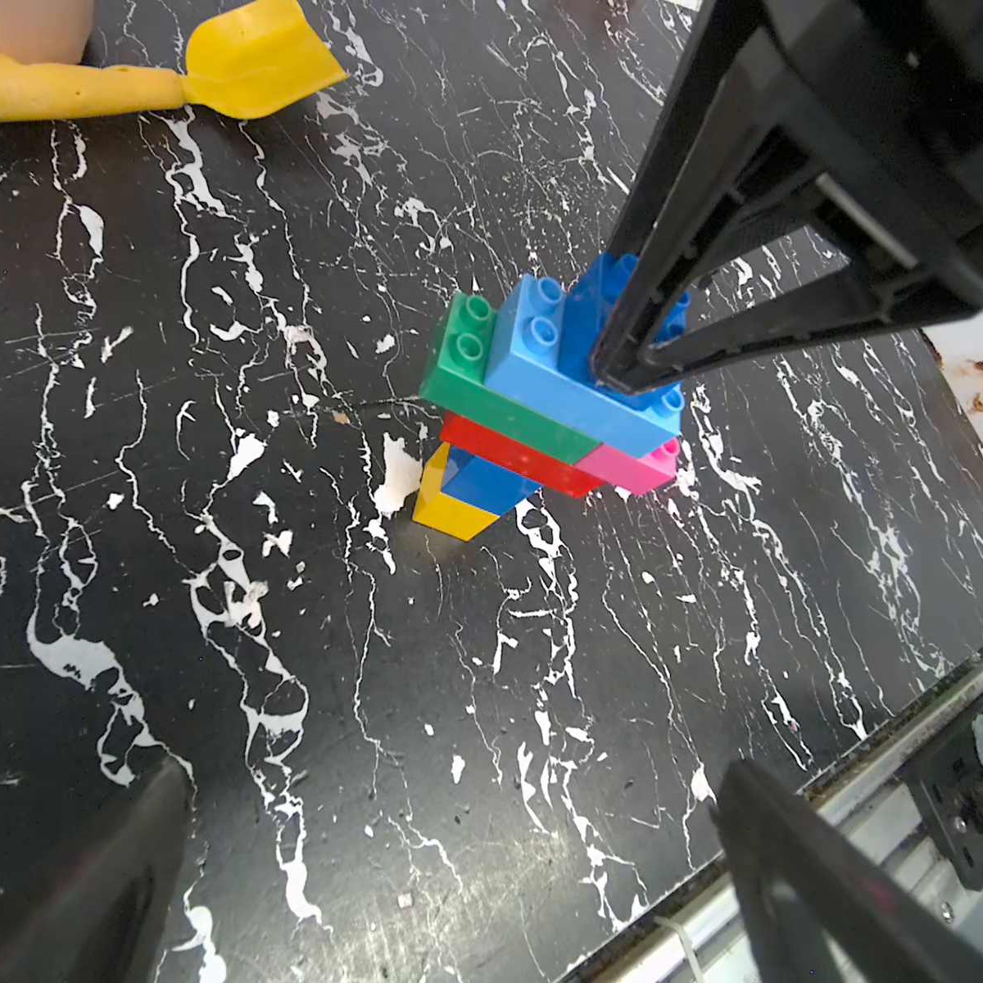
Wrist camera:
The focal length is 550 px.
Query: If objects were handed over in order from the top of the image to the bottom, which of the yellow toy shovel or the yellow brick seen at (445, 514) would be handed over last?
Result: the yellow brick
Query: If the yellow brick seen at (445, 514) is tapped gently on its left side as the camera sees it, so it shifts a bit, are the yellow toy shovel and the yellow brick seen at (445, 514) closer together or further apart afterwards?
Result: further apart
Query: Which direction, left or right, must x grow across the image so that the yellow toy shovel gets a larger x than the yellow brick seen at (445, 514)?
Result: left
